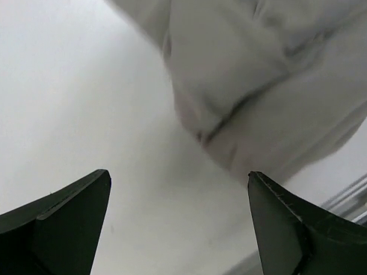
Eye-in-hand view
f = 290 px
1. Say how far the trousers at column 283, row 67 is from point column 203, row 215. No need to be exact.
Around 0.16 m
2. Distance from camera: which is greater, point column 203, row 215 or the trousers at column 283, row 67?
Point column 203, row 215
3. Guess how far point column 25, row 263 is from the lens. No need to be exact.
Around 0.08 m
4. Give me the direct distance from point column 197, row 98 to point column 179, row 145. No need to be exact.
Around 0.05 m
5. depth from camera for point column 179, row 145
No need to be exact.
Around 0.26 m
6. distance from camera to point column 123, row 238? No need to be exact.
Around 0.31 m
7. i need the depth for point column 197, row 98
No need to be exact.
Around 0.24 m
